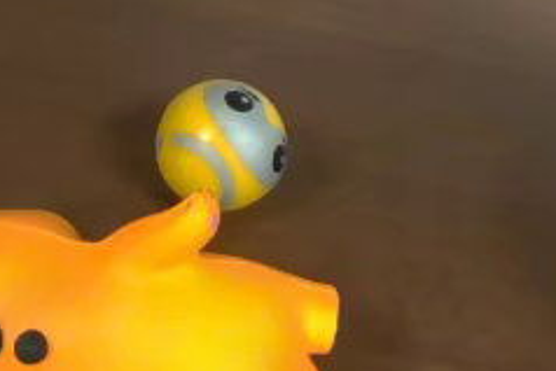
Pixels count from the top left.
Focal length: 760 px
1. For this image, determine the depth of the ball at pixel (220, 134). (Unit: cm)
Estimated at 30.6 cm.
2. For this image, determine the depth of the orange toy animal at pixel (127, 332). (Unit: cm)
Estimated at 21.5 cm.
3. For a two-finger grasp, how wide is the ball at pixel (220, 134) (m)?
Around 0.054 m, I'd say.
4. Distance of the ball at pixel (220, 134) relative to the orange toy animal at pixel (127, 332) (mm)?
They're about 107 mm apart.
